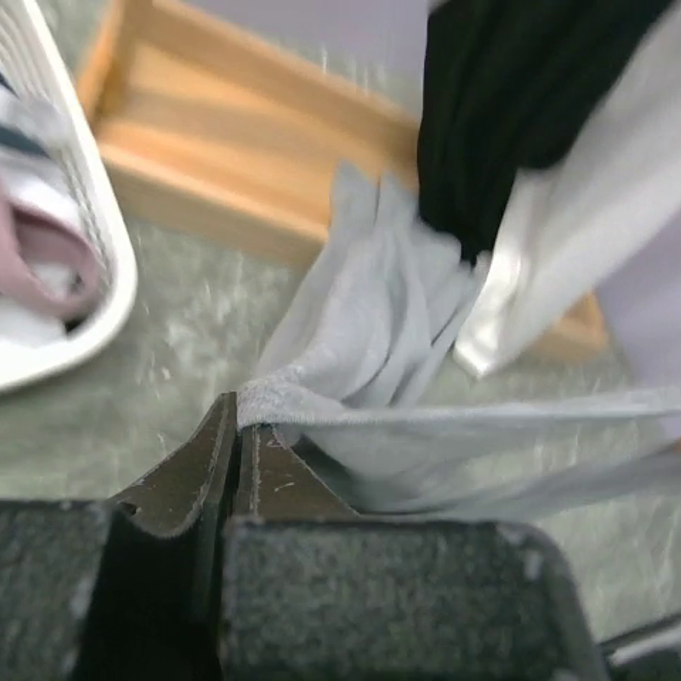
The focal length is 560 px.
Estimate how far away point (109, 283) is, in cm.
33.4
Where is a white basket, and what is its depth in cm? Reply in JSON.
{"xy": [33, 64], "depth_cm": 39.8}
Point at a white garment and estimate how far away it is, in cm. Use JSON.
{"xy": [647, 149], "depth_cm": 42.3}
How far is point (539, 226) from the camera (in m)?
0.504
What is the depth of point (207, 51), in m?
0.579
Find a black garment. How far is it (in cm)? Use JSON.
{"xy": [518, 70], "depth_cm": 38.9}
